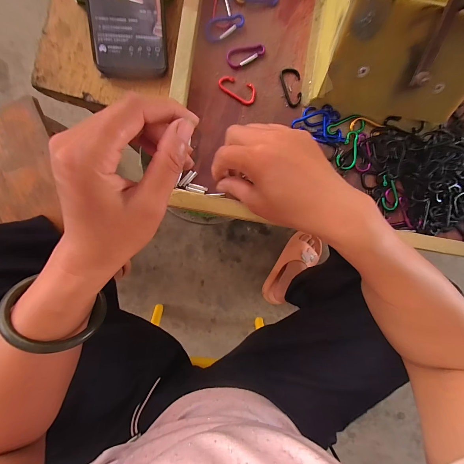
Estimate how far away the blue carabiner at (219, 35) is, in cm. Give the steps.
Opposite edges: (205, 30), (244, 24)
True size ≈ 4.4 cm
Apparent size = sqrt((244 - 205)^2 + (30 - 24)^2) = 39 px
Focal length ≈ 250 px
Depth = focal length * true size / apparent size = 250 * 4.4 / 39 = 28.2 cm
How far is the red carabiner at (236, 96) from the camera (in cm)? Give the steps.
Opposite edges: (218, 83), (256, 97)
True size ≈ 4.6 cm
Apparent size = sqrt((256 - 218)^2 + (97 - 83)^2) = 40 px
Depth = focal length * true size / apparent size = 250 * 4.6 / 40 = 28.8 cm
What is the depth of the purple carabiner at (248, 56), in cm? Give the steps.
Opposite edges: (227, 62), (265, 49)
True size ≈ 4.6 cm
Apparent size = sqrt((265 - 227)^2 + (62 - 49)^2) = 40 px
Depth = focal length * true size / apparent size = 250 * 4.6 / 40 = 28.8 cm
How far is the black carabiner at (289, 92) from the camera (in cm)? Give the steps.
Opposite edges: (288, 68), (294, 108)
True size ≈ 4.7 cm
Apparent size = sqrt((294 - 288)^2 + (108 - 68)^2) = 40 px
Depth = focal length * true size / apparent size = 250 * 4.7 / 40 = 29.4 cm
